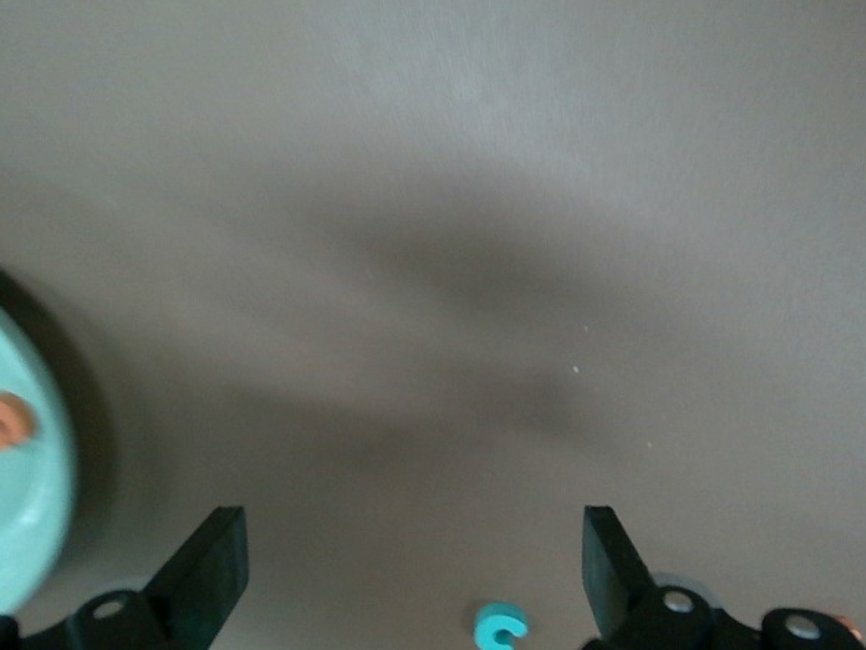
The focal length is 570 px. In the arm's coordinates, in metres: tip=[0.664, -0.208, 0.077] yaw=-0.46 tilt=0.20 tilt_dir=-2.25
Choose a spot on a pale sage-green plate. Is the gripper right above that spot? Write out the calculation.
Pale sage-green plate: at (13, 509)
Where the gripper would land: (436, 393)
Offset right in the image ≈ -0.193 m
Offset up in the image ≈ -0.053 m
Image right, in the arm's axes = (cos(yaw), sin(yaw)) = (cos(-0.46), sin(-0.46)) = (0.896, -0.444)
Image up, in the arm's axes = (-sin(yaw), cos(yaw)) = (0.444, 0.896)
Move = offset right · image right + offset up · image up = -0.193 · (0.896, -0.444) + (-0.053) · (0.444, 0.896) = (-0.196, 0.038) m
Target = tip + move = (0.664, -0.208) + (-0.196, 0.038) = (0.468, -0.170) m
Length of the move = √((-0.196)² + 0.038²) = 0.200 m
Lined up (within 0.02 m)? 0.200 ≥ 0.02, so no
